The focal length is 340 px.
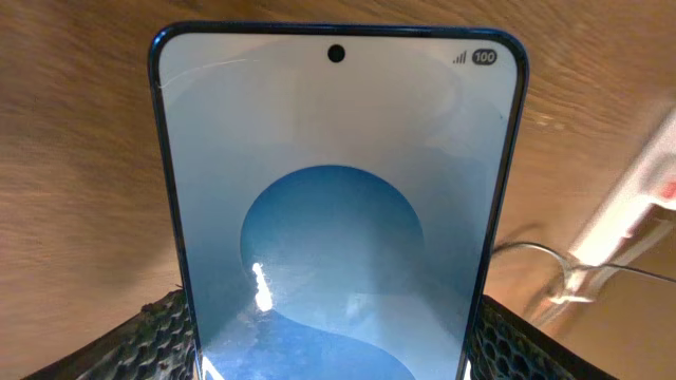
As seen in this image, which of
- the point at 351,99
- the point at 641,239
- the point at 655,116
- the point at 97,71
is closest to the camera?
the point at 351,99

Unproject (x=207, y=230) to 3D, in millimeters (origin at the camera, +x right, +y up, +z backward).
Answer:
(-30, -9, -79)

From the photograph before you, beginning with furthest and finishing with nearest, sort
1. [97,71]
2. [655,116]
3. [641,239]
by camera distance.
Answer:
[641,239] > [655,116] > [97,71]

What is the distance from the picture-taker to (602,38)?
21.4cm

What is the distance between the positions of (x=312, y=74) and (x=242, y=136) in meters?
0.019

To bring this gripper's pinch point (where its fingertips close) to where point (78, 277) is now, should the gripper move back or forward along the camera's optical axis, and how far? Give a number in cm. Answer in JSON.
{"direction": "forward", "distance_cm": 2.0}

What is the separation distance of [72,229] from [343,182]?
91 mm

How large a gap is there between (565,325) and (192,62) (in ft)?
2.959

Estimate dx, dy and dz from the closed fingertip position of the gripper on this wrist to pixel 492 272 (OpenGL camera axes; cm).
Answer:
(14.7, -4.4, -22.8)

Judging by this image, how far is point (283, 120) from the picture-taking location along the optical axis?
0.071m

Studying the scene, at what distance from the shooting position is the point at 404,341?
0.093 m

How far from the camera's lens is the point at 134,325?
73mm

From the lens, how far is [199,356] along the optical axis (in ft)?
0.305

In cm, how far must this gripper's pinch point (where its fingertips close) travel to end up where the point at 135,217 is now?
7.4

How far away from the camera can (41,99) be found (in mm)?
86

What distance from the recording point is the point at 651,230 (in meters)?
0.654

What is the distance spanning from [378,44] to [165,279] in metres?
0.119

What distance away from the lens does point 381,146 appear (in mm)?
73

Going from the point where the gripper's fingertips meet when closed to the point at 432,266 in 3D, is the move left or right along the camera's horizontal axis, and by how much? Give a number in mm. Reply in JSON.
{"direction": "right", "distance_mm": 24}

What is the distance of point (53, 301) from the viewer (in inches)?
4.51

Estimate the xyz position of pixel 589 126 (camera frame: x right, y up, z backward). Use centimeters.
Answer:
(20.0, 5.2, -27.1)

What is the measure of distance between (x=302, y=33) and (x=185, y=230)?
0.166 feet

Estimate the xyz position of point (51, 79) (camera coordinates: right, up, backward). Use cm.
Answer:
(-7.3, 2.8, -8.6)

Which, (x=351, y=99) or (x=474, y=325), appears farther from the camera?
(x=474, y=325)

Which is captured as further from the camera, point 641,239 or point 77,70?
point 641,239

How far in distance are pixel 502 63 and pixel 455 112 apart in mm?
12

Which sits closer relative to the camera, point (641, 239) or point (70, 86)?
point (70, 86)
